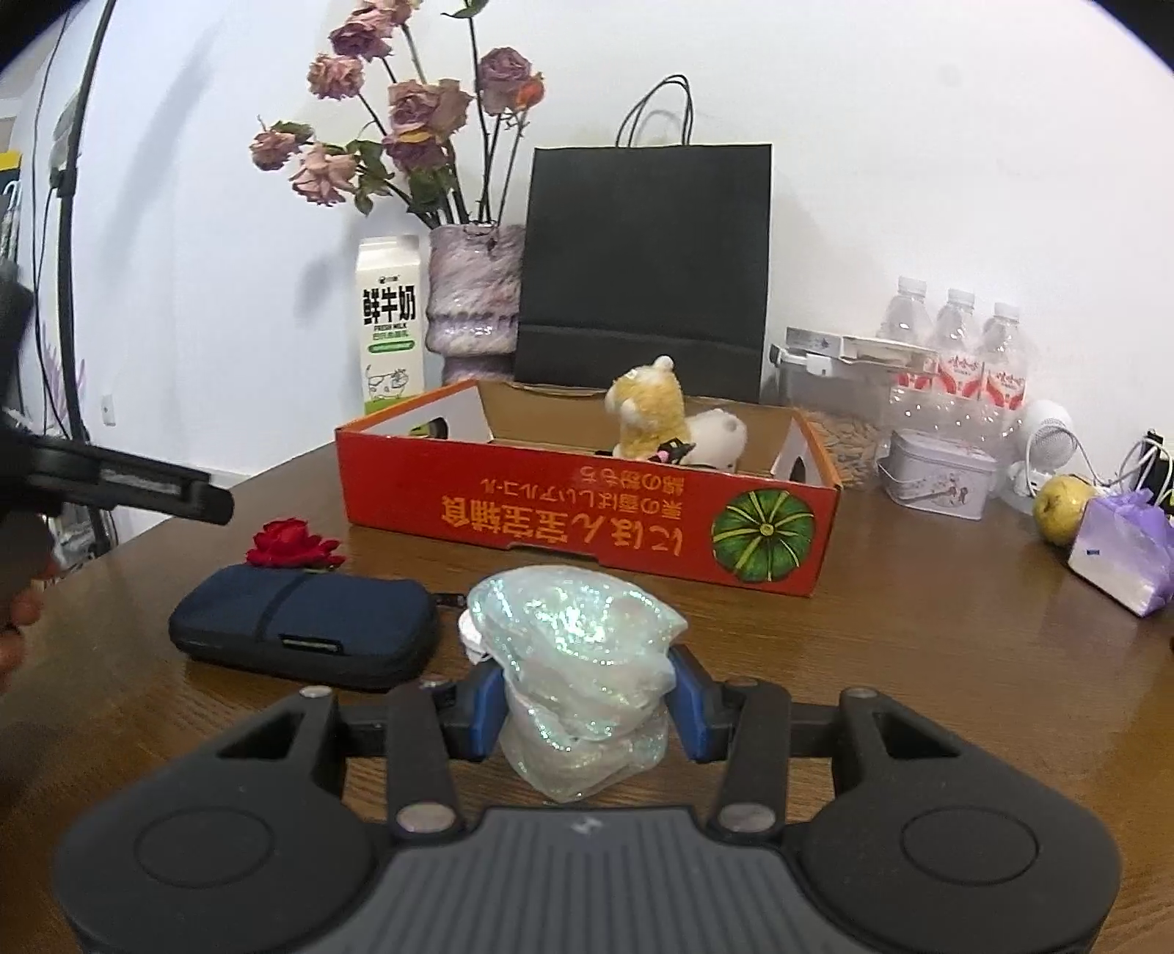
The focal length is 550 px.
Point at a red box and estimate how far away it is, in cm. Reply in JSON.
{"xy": [587, 514], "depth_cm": 31.9}
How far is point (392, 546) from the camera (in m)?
0.348
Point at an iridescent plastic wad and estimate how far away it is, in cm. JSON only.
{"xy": [579, 660], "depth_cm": 11.8}
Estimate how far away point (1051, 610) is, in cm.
28.7
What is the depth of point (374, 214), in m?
0.649
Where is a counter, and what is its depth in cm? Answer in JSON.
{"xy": [916, 630], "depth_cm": 27.5}
